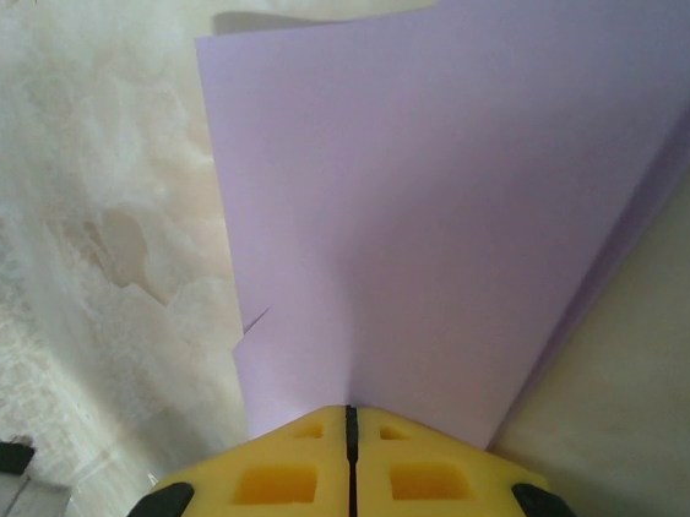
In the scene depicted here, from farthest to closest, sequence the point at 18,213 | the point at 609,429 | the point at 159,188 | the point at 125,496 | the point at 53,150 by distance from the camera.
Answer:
the point at 125,496 → the point at 18,213 → the point at 53,150 → the point at 159,188 → the point at 609,429

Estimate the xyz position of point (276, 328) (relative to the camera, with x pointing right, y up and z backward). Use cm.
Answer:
(-1.5, -1.5, -10.3)

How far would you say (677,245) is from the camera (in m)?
0.049

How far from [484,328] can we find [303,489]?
0.117ft

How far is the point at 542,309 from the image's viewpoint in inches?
2.43

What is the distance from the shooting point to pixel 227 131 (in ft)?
0.303

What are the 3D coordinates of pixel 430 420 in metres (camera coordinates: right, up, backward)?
(0.015, -0.027, -0.082)

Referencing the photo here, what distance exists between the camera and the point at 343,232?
8.2cm

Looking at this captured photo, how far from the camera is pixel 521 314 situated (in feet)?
0.210

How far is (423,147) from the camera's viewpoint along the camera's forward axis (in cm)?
6.7

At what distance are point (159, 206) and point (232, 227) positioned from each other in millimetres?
28

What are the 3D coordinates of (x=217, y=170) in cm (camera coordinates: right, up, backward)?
(-2.6, 1.8, -9.8)

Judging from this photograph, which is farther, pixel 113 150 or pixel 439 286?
pixel 113 150

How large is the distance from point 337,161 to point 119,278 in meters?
0.103

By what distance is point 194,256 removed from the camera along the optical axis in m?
0.116

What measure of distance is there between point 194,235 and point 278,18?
5.6 centimetres

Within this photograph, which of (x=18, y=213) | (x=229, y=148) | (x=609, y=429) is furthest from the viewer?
(x=18, y=213)

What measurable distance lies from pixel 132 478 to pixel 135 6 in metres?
0.196

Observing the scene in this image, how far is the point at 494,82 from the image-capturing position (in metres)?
0.057

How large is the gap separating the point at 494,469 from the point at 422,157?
1.76 inches

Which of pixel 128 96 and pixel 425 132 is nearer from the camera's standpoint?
pixel 425 132

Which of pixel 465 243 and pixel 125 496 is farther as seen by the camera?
pixel 125 496

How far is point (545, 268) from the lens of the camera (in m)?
0.060
